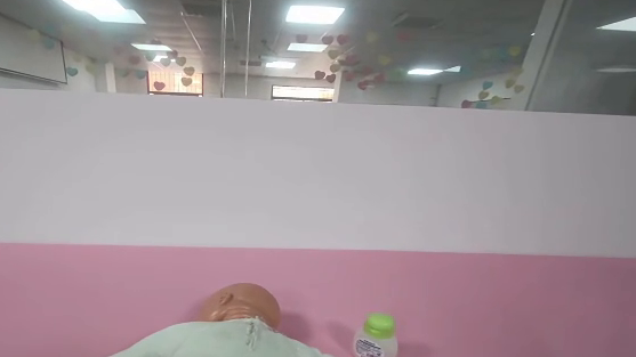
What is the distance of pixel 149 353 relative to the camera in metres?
0.38

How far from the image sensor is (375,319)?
1.604ft

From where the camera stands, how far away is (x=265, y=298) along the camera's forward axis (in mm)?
518

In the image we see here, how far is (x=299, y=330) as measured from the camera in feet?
1.84

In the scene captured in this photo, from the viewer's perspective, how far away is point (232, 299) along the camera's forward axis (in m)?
0.48

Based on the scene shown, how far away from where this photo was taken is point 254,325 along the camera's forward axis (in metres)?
0.43

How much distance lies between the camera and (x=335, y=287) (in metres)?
0.71

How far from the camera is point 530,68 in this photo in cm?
290.4
